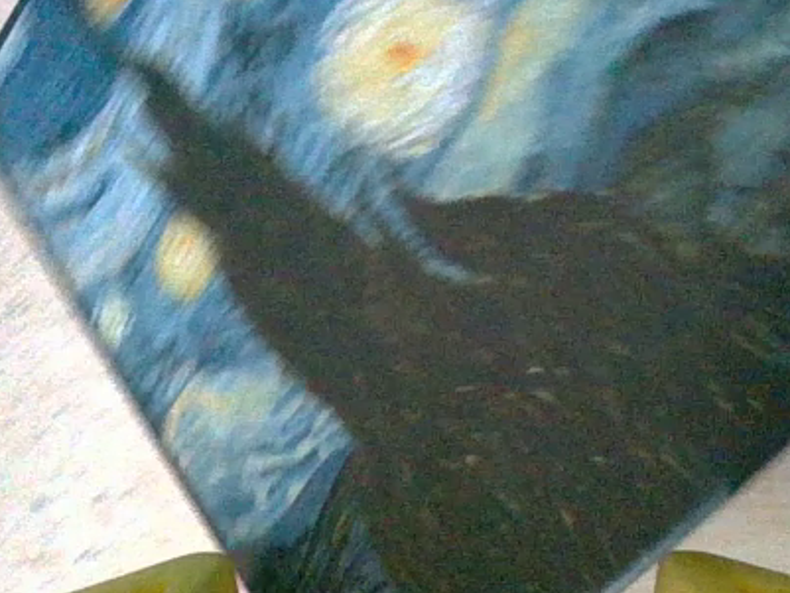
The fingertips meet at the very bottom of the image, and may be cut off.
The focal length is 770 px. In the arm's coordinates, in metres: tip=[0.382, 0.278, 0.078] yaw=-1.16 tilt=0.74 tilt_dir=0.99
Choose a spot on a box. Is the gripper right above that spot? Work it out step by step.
Box: at (550, 219)
Where the gripper would land: (445, 591)
Gap right in the picture: about 0.018 m
Gap up in the picture: about 0.041 m
Picture right, in the arm's axes = (cos(yaw), sin(yaw)) = (cos(-1.16), sin(-1.16)) = (0.399, -0.917)
Picture up, in the arm's axes = (-sin(yaw), cos(yaw)) = (0.917, 0.399)
Move = gap right * picture right + gap up * picture up = 0.018 * (0.399, -0.917) + 0.041 * (0.917, 0.399) = (0.045, 0.000) m
Target = tip + move = (0.382, 0.278) + (0.045, 0.000) = (0.427, 0.278) m
Length of the move = sqrt(0.045^2 + 0.000^2) = 0.045 m
Lined up (within 0.02 m)? 0.045 >= 0.02, so no
